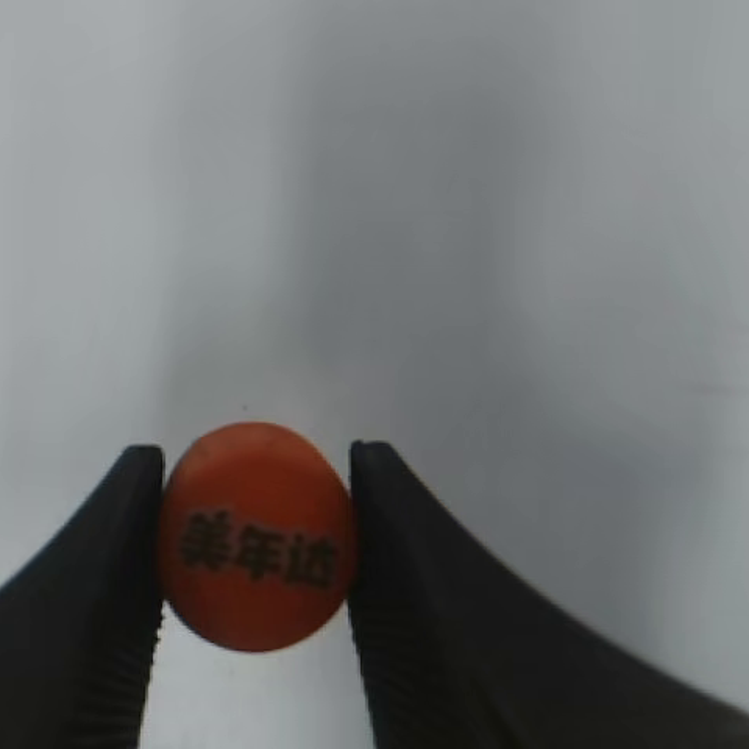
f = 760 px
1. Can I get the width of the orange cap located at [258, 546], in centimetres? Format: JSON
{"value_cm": 2.6}
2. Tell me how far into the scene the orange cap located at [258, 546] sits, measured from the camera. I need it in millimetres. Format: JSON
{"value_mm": 97}
